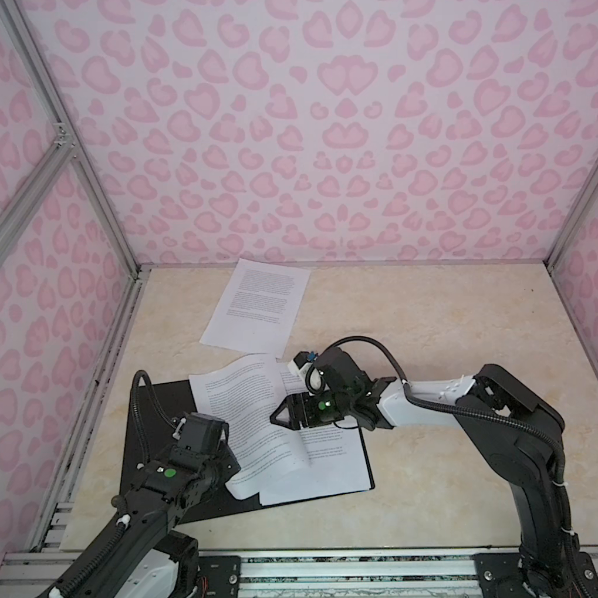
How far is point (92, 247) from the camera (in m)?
1.09
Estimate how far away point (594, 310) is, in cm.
111.0
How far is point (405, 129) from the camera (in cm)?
98.1
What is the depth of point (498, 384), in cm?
55.6
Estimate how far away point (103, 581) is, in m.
0.47
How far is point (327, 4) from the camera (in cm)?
80.0
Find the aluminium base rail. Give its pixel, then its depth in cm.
(270, 580), 76.3 cm
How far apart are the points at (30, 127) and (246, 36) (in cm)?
45.9
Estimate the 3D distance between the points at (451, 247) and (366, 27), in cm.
61.5
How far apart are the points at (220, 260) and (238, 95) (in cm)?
47.7
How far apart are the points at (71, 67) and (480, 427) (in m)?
0.98
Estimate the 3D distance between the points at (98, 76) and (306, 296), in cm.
66.0
